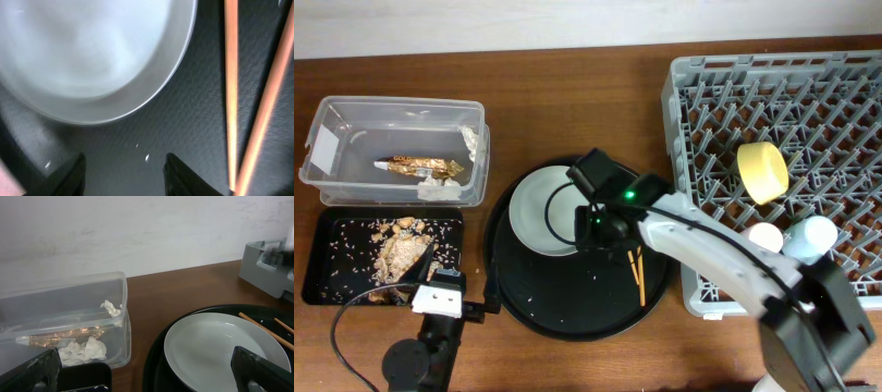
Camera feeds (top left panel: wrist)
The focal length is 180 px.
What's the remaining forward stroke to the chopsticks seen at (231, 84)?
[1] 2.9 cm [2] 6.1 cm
2
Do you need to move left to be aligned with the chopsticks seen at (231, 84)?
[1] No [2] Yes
1
